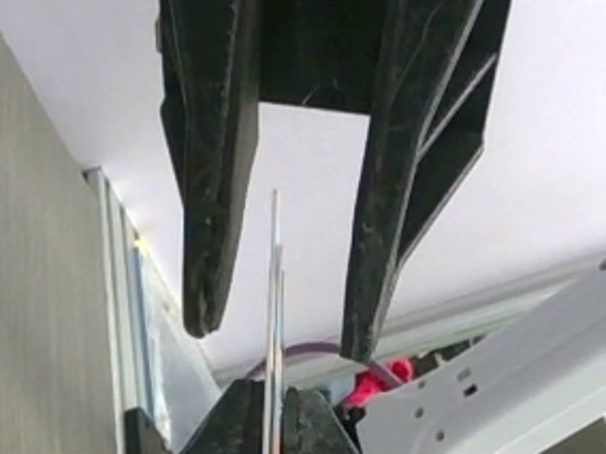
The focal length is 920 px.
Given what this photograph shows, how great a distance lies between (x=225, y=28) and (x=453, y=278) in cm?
70.4

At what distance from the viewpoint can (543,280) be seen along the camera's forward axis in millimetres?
861

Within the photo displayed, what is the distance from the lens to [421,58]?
0.545ft

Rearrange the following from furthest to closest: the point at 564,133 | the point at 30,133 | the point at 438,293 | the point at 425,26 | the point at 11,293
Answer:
the point at 438,293 > the point at 564,133 > the point at 30,133 > the point at 11,293 > the point at 425,26

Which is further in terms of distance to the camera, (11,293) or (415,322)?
(415,322)

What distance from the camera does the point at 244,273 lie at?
2.636 feet

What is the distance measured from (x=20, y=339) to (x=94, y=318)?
13.5 centimetres

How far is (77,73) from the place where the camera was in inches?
24.64

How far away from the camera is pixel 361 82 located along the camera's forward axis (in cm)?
22.0

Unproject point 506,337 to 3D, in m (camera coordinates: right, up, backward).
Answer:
(0.102, -0.056, -0.464)

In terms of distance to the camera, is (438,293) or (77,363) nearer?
(77,363)

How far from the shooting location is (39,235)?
1.655 feet

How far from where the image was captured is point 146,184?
0.713 meters

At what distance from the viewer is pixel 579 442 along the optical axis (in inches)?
43.30

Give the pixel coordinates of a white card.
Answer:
(274, 301)

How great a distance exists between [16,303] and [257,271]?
0.378 m

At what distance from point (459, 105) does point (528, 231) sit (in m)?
0.638

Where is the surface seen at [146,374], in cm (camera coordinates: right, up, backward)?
(-10.7, -10.1, -62.5)
